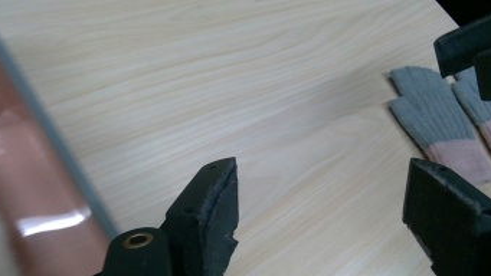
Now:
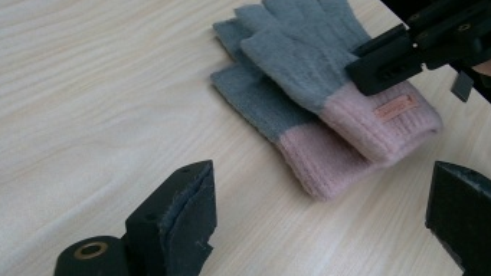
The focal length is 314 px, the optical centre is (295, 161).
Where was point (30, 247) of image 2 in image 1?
[310, 174]
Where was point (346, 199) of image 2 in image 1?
hidden
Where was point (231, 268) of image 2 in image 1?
[398, 214]
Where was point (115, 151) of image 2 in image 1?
[342, 135]
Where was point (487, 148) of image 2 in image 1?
out of view
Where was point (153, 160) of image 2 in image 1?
[359, 144]
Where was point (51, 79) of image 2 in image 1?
[312, 90]
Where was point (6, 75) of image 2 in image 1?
[294, 84]
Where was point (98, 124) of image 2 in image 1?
[334, 118]
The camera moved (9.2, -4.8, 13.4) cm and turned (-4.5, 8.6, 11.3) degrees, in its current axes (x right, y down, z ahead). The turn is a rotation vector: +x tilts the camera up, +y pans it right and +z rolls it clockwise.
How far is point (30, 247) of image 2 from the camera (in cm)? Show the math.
In image 1: (310, 174)
Lens distortion: small
Without the rotation = (310, 174) rotated by (4.5, -8.6, -11.3) degrees = (263, 151)
Disparity in x = 263 - 30 = 233 px
Pixels from centre = 263 - 295 = -32 px
Depth = (focal length * move right - pixels from centre * move ahead) / disparity = (314 * 9.2 - (-32) * 13.4) / 233 = (2888.8 - (-428.8)) / 233 = 3317.6 / 233 = 14.2 cm
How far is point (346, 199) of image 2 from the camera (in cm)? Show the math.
In image 1: hidden, so can't triangulate
Depth ~ 22.1 cm
